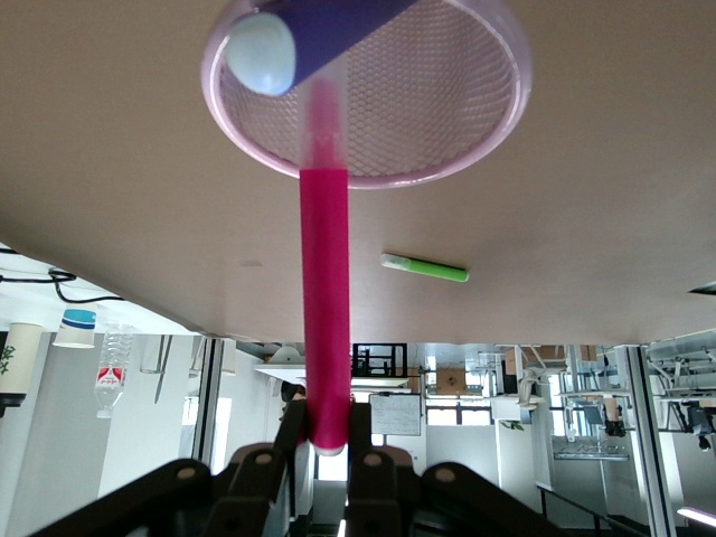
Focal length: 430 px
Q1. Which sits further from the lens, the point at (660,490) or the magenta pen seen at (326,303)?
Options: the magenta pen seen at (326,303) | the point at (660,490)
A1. the point at (660,490)

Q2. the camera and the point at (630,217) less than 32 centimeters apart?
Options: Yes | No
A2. No

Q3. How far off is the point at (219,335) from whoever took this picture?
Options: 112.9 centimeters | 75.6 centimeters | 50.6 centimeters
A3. 112.9 centimeters

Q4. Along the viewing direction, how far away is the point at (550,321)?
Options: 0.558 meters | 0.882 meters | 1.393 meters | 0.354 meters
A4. 0.882 meters

